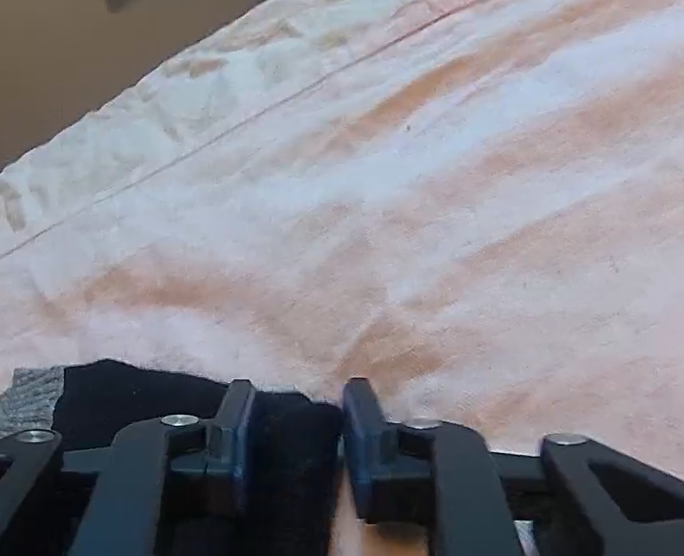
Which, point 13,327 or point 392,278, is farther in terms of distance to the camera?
point 13,327

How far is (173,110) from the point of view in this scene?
352mm

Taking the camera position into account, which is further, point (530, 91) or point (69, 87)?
point (69, 87)

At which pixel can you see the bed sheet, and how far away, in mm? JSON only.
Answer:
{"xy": [618, 177], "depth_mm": 157}

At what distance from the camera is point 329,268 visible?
0.19 meters

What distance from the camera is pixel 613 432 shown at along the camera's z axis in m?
0.12

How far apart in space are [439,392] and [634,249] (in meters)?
0.06

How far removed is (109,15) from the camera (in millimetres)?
1041

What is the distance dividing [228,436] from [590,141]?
12.7cm

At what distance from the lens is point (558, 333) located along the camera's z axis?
13.8 centimetres

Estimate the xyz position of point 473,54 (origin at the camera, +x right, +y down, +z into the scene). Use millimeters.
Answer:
(49, -80, 229)

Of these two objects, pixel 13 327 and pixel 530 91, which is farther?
pixel 13 327

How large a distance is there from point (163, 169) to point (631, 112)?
212 mm

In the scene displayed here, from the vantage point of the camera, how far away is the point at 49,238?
1.023 feet

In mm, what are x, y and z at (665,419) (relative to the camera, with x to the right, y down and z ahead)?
(61, 27, 113)

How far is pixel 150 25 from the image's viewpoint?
3.490 feet

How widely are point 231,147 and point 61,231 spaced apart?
0.10m

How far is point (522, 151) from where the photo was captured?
18.3 cm
